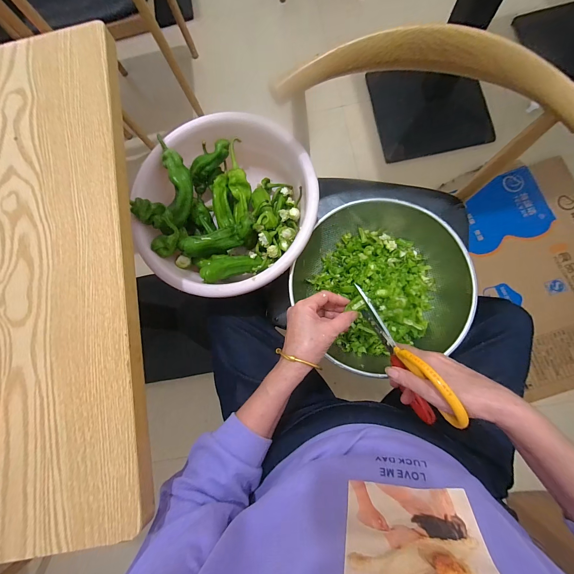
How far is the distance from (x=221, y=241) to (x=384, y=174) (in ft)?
2.442

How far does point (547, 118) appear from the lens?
1.231ft

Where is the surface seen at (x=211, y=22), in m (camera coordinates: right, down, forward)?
(-0.326, -1.141, 1.202)

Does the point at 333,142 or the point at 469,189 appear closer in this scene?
the point at 469,189

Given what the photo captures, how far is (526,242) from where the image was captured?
0.933 m

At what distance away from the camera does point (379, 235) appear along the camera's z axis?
1.821 ft

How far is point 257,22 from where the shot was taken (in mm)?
1210

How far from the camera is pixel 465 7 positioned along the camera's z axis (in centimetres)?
68.7

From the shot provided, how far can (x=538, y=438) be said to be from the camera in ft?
0.880

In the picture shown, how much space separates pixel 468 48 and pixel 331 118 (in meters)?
0.823

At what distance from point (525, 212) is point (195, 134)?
106.9 centimetres

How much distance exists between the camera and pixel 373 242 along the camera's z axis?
0.555m

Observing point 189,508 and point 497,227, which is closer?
point 189,508

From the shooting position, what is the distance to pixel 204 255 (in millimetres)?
528

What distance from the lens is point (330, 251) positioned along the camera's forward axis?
57.7cm

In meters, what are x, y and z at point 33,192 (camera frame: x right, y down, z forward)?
(-0.293, -0.109, 0.321)

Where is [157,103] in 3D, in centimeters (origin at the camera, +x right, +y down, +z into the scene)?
(-61.6, -87.3, 132.3)

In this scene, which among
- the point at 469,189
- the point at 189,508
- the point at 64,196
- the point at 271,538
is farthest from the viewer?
the point at 469,189

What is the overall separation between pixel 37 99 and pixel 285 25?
4.192 ft

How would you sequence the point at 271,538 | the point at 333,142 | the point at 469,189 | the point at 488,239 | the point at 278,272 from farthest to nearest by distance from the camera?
the point at 333,142
the point at 488,239
the point at 469,189
the point at 278,272
the point at 271,538

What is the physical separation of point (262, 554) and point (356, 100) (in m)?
1.291

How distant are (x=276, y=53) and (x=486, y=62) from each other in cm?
122.0
